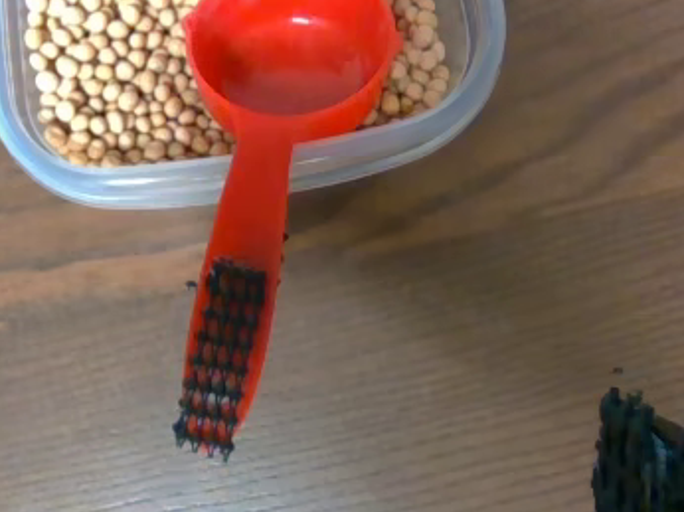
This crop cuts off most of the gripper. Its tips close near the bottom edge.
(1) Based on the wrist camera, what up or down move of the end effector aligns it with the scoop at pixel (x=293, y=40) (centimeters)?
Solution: up by 4.7 centimeters
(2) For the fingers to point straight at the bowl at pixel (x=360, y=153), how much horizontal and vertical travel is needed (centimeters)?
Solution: right by 3.0 centimeters, then up by 2.1 centimeters
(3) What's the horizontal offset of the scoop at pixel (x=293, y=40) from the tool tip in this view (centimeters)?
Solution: right by 1.2 centimeters
